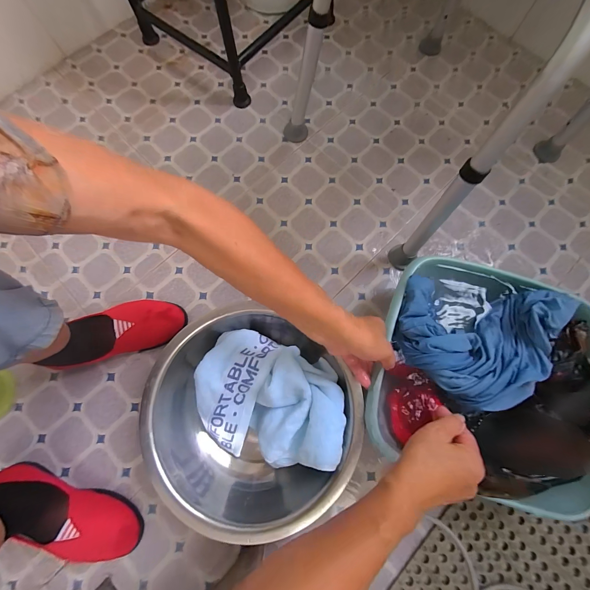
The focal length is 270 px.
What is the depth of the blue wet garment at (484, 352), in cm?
36.9
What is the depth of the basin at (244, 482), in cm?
44.0
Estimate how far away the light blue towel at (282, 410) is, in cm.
43.1
